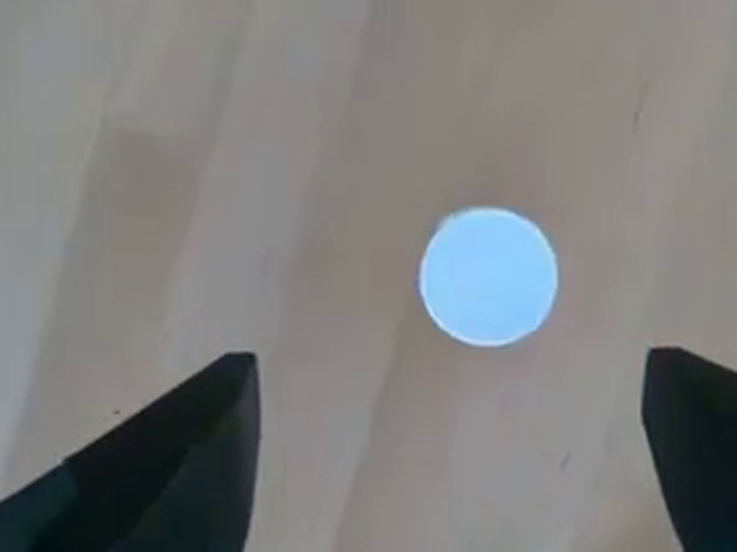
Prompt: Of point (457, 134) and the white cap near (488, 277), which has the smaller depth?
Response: The white cap near (488, 277).

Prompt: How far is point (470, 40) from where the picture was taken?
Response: 33.8 centimetres.

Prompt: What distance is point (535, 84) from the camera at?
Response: 33.8 centimetres.

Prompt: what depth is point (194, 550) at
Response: 8.0 centimetres.

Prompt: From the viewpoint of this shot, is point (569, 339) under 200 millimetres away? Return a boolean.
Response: False

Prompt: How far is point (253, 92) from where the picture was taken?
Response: 34.2 centimetres.

